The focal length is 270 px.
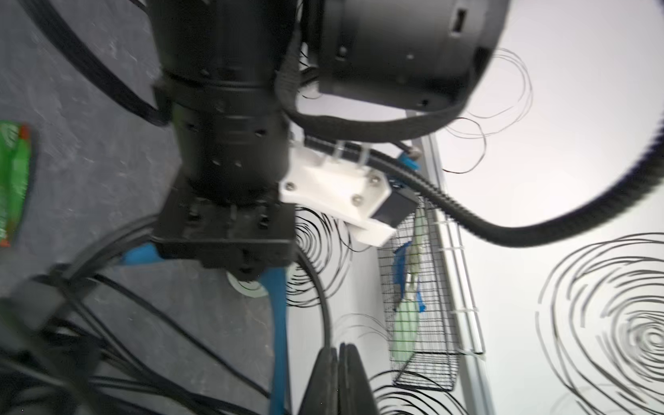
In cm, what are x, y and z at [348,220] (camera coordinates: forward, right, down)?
(17.2, 1.1, 0.8)

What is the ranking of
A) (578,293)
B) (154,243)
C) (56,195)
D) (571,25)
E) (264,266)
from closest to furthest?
1. (154,243)
2. (264,266)
3. (56,195)
4. (578,293)
5. (571,25)

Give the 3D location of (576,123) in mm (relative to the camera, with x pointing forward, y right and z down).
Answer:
(492, 454, -146)

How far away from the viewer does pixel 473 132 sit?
57.6cm

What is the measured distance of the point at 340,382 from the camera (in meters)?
0.07

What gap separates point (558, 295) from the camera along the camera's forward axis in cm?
46.9

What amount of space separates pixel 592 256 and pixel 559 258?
0.04 metres

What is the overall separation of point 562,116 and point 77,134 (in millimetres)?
795

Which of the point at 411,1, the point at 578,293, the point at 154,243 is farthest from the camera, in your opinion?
the point at 578,293

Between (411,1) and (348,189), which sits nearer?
(411,1)

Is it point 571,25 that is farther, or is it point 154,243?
point 571,25

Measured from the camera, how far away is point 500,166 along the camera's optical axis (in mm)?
541

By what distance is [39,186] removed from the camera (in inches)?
12.66

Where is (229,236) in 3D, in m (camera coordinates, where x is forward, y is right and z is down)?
(0.131, -0.050, 0.013)

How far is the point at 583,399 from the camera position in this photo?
17.12 inches

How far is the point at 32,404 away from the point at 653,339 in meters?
0.70

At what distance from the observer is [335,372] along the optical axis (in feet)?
0.26

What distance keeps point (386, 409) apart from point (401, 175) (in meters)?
0.60

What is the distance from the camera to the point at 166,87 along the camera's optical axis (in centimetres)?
11.0

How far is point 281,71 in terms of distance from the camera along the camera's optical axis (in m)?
0.11

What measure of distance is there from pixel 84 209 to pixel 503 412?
2.384 ft

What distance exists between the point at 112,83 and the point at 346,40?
0.312ft

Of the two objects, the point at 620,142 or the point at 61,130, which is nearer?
the point at 61,130
